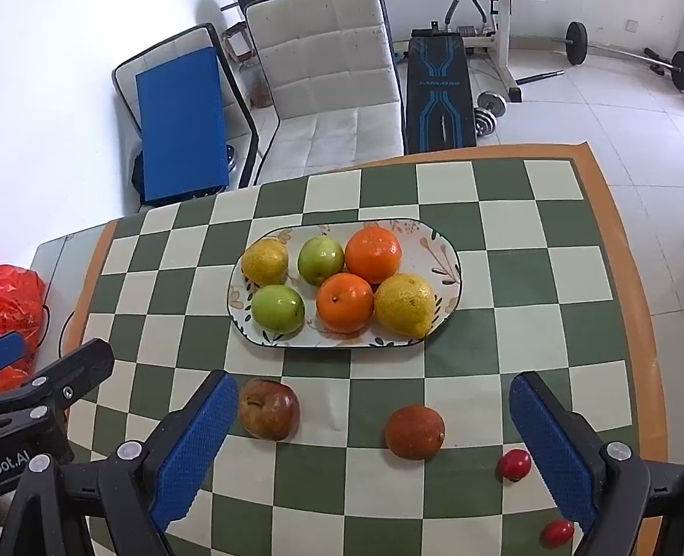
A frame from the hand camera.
Of the dark reddish-orange round fruit at (415, 432) and point (460, 238), which one is farther from the camera?

point (460, 238)

Does point (403, 250) sit beyond the 300 millimetres mark from the camera? Return a boolean.

true

Estimate the distance from the camera to point (205, 292). I need it in mm. No need to be exact.

about 485 millimetres

Does point (188, 229) sit beyond the 970 millimetres mark from the camera? Return a boolean.

false

Would you say point (214, 228) or point (643, 105) is farther from the camera?

point (643, 105)

Depth reading at point (318, 135)? I need it in mm. No need to be exact.

about 1045 millimetres

Give me the direct distance from point (318, 135) to the dark reddish-orange round fruit at (415, 432). I need it in mm. No need to be exact.

about 949 millimetres

